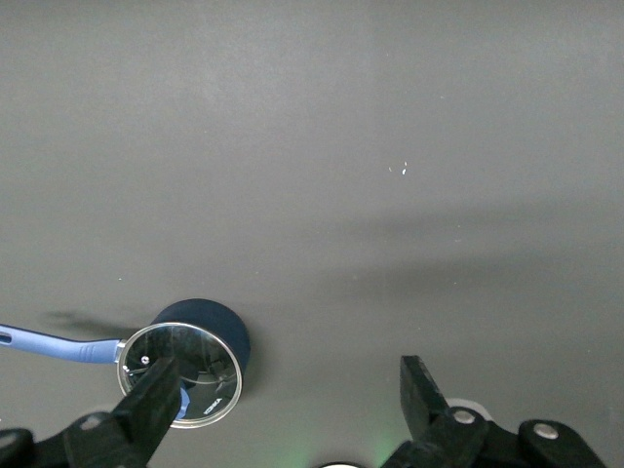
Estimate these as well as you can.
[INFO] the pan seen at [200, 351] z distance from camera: 523 millimeters
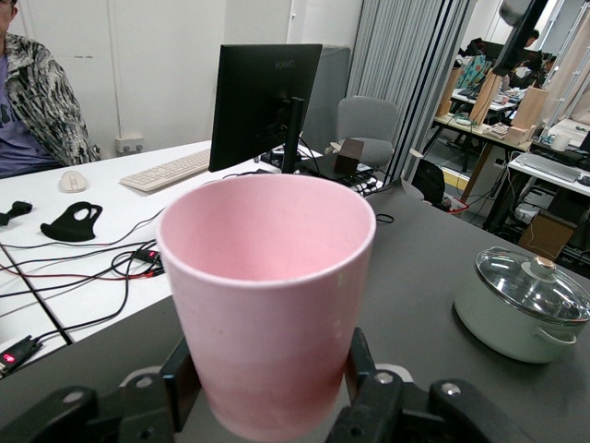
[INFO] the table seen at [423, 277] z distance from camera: 951 millimeters
